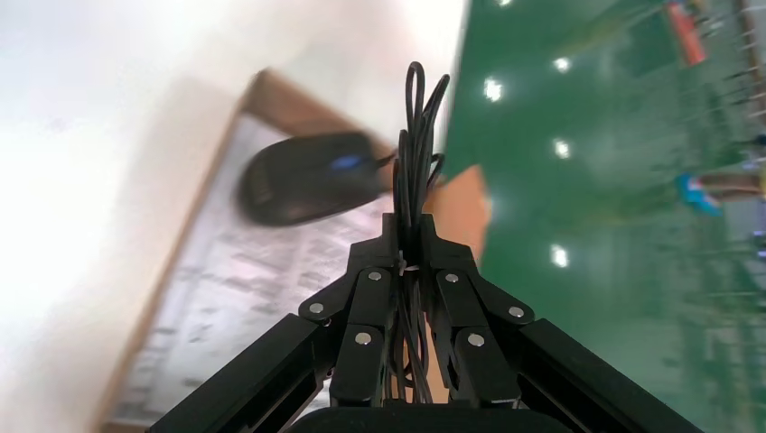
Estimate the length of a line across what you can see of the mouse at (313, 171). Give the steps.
Actual span ≈ 6.0 cm
Edges: (303, 136), (326, 216)
Span in pixels = sqrt((326 - 303)^2 + (216 - 136)^2) = 83 px
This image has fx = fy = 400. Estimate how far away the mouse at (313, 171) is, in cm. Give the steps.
Depth = focal length * actual span / span in pixels = 400 * 6.0 / 83 = 28.9 cm
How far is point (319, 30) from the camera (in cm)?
36.5
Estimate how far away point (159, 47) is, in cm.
28.2
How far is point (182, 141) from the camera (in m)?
0.278
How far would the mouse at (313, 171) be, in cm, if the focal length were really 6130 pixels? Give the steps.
Depth = focal length * actual span / span in pixels = 6130 * 6.0 / 83 = 443.1 cm
